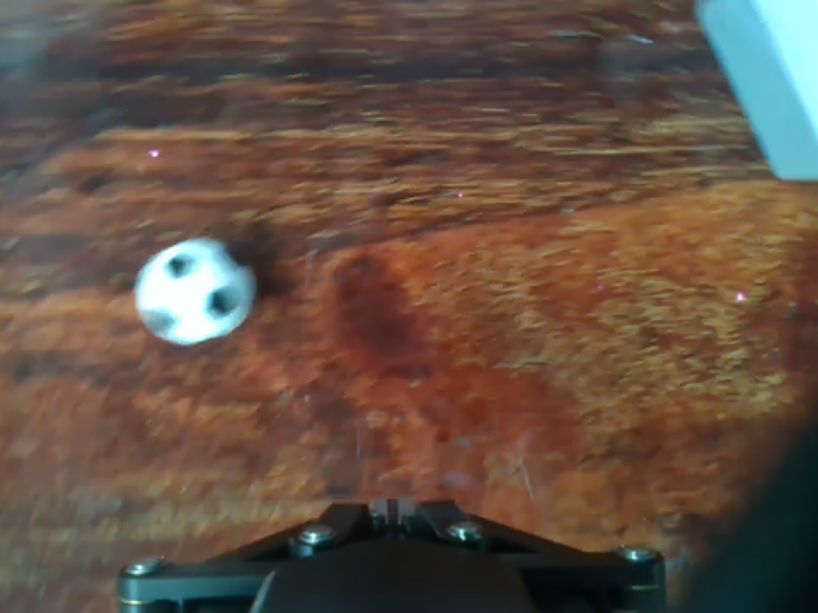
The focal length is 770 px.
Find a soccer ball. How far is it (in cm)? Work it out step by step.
Pixel: (193, 286)
Opposite edges: (136, 305), (252, 276)
Size in pixels = sqrt((252 - 136)^2 + (305 - 276)^2) = 120 px
True size ≈ 3.9 cm
Depth = focal length * true size / size in pixels = 770 * 3.9 / 120 = 25.0 cm
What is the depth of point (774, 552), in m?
0.308
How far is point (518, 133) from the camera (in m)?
0.282
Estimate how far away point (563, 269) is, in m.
0.290
